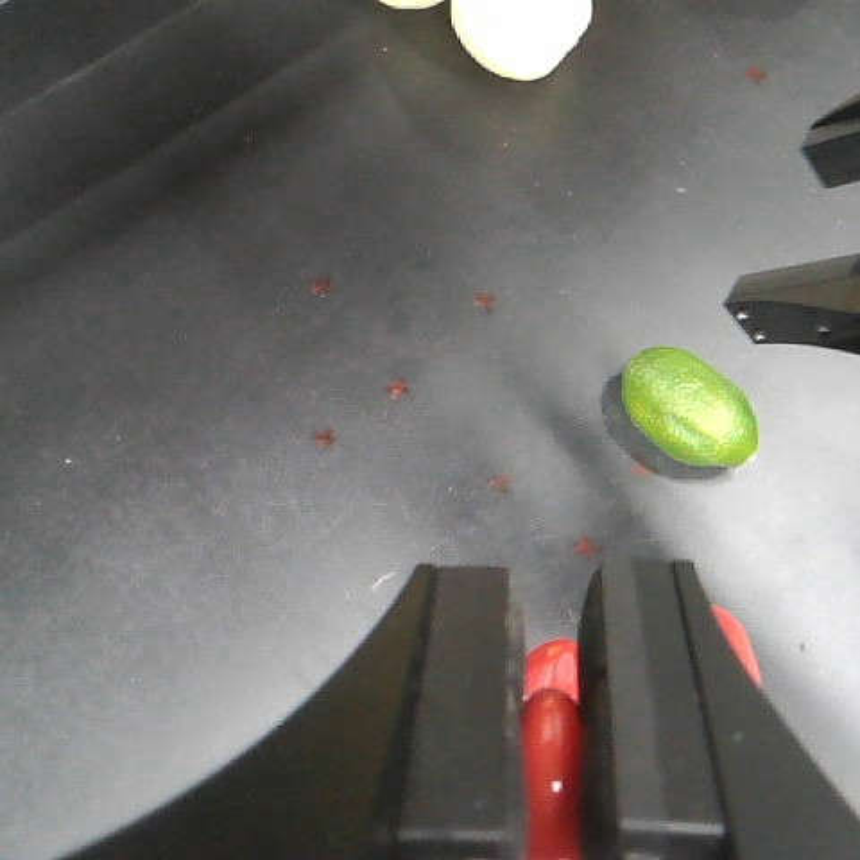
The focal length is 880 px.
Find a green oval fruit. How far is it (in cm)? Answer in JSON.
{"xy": [678, 402], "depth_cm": 46.3}
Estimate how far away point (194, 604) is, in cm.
45.1
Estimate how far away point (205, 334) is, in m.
0.498
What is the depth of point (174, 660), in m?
0.441
